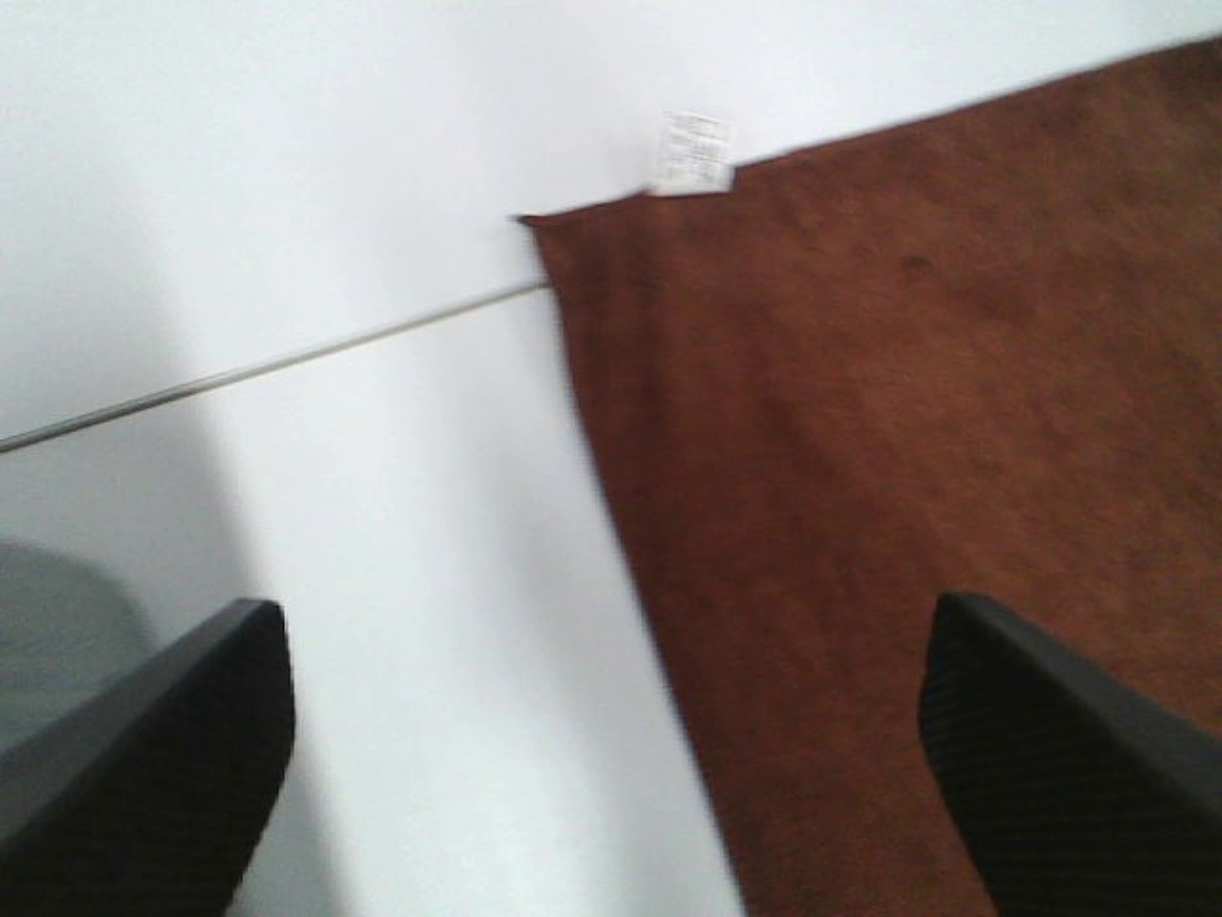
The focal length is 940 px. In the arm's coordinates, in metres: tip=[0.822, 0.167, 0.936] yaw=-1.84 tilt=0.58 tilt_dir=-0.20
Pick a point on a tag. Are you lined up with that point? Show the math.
Tag: pixel (694, 153)
Going straight down, the gripper lands at: (616, 639)
Gap right in the image ≈ 0.027 m
Gap up in the image ≈ 0.182 m
Image right, in the arm's axes = (cos(yaw), sin(yaw)) = (cos(-1.84), sin(-1.84)) = (-0.266, -0.964)
Image up, in the arm's axes = (-sin(yaw), cos(yaw)) = (0.964, -0.266)
Move = gap right * image right + gap up * image up = 0.027 * (-0.266, -0.964) + 0.182 * (0.964, -0.266) = (0.168, -0.074) m
Target = tip + move = (0.822, 0.167) + (0.168, -0.074) = (0.990, 0.093) m
Length of the move = sqrt(0.168^2 + (-0.074)^2) = 0.184 m
Lined up (within 0.02 m)? 0.184 >= 0.02, so no
